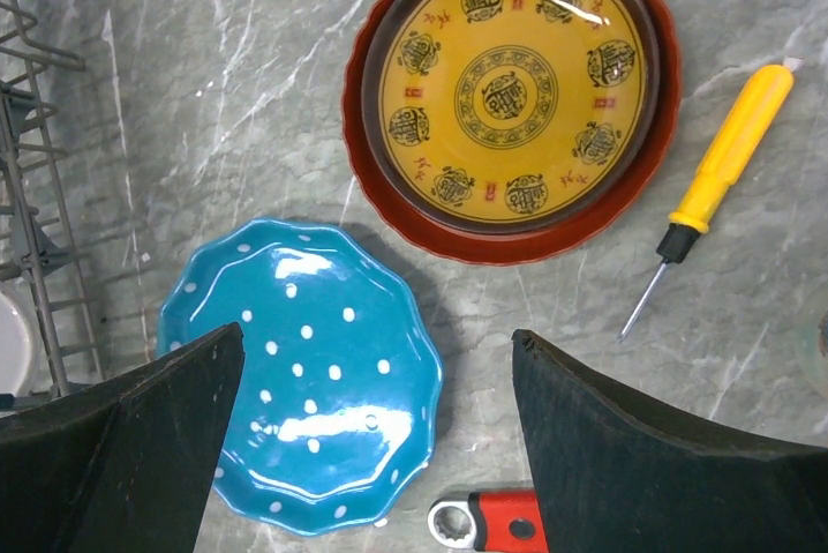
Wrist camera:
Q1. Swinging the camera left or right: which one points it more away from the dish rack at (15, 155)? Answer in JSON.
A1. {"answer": "right"}

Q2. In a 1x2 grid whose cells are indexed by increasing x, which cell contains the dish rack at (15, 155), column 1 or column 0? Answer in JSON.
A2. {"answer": "column 0"}

